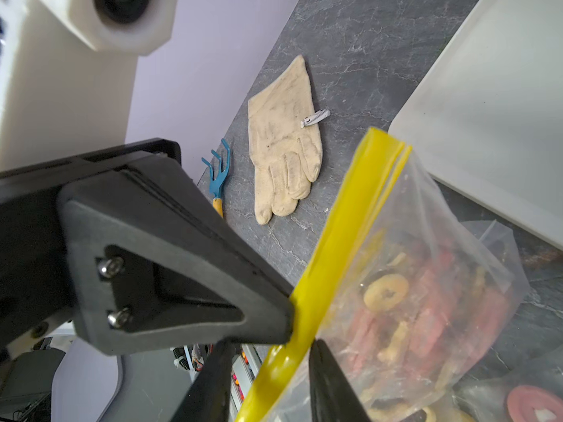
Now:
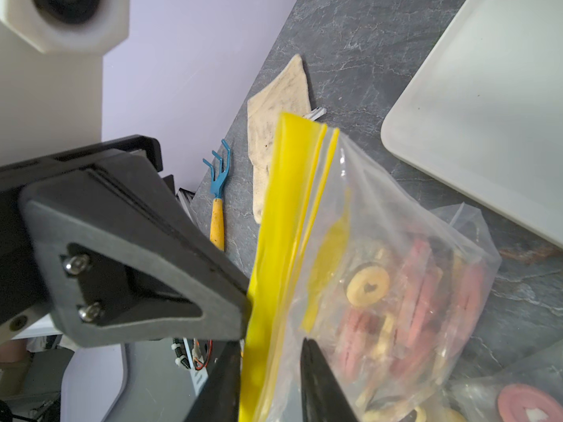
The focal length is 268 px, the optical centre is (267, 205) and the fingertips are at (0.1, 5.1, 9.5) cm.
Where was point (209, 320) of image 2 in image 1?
[251, 324]
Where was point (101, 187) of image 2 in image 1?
[138, 188]
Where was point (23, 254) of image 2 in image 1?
[54, 256]
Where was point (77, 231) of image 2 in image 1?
[118, 233]
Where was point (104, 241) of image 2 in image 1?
[146, 243]
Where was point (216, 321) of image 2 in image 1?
[259, 325]
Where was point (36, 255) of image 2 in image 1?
[68, 257]
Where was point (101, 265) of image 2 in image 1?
[133, 269]
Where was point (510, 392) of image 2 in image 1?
[519, 393]
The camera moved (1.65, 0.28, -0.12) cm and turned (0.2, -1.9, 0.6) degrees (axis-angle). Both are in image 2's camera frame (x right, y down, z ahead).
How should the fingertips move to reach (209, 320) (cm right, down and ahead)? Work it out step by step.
Same point in image 1: (251, 324)
Lens distortion: small
Without the rotation = (251, 324) rotated by (-0.2, 1.9, -0.6) degrees = (261, 325)
Disparity in x = 261 - 209 = 52 px
Pixels from centre = 261 - 267 = -6 px
Depth = (focal length * move right - pixels from centre * move ahead) / disparity = (268 * 1.65 - (-6) * (-0.12)) / 52 = (442.2 - 0.72) / 52 = 441.48 / 52 = 8.5 cm
Right of the camera: about -1.8 cm
Down from the camera: about 3.4 cm
From the fingertips = (right, down, depth) - fingertips = (-1.8, 3.4, 8.5) - (0.1, 5.1, 9.5) = (-1.9, -1.7, -1.0) cm
Is that point where the fingertips would close? no
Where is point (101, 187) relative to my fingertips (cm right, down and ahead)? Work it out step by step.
Same point in image 1: (138, 188)
Lens distortion: small
Without the rotation = (138, 188) rotated by (-0.2, 1.9, -0.6) degrees = (149, 190)
Disparity in x = 149 - 101 = 48 px
Pixels from centre = 149 - 267 = -118 px
Depth = (focal length * move right - pixels from centre * move ahead) / disparity = (268 * 1.65 - (-118) * (-0.12)) / 48 = (442.2 - 14.16) / 48 = 428.04 / 48 = 8.9 cm
Right of the camera = (x - centre x) * depth / focal length = (101 - 267) * 8.9 / 268 = -5.5 cm
Down from the camera = (y - centre y) * depth / focal length = (187 - 205) * 8.9 / 268 = -0.6 cm
From the fingertips = (right, down, depth) - fingertips = (-5.5, -0.6, 8.9) - (0.1, 5.1, 9.5) = (-5.6, -5.7, -0.6) cm
Is that point where the fingertips would close? no
